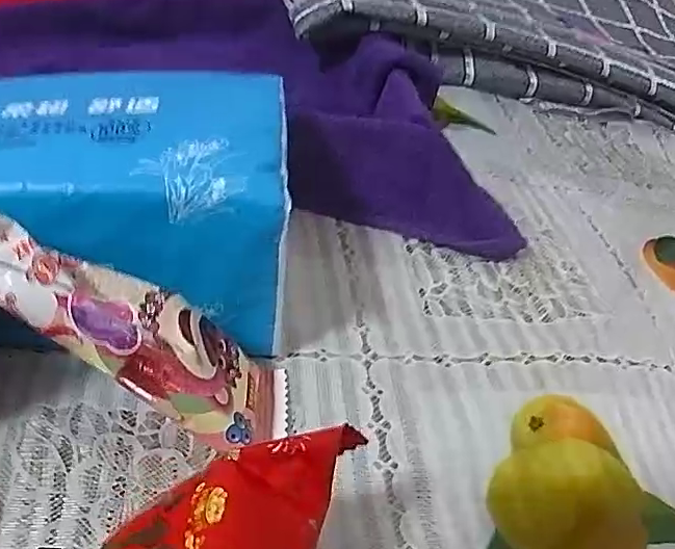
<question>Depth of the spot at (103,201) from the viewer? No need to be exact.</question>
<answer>Close to 0.15 m.</answer>
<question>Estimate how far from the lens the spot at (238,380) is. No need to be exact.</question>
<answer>Maybe 0.16 m.</answer>
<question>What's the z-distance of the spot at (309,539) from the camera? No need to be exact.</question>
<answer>It's about 0.10 m away.</answer>
